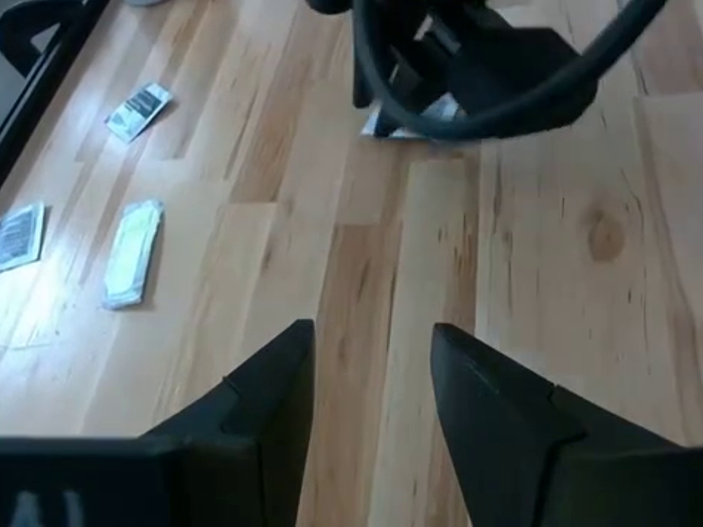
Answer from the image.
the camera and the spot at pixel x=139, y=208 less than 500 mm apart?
Yes.

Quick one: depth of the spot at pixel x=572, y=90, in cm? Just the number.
19.1

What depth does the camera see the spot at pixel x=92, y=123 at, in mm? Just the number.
423

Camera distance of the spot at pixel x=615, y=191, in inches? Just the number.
10.6

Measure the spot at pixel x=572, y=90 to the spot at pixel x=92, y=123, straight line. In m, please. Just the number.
0.400

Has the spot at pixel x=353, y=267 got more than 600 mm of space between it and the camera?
No.

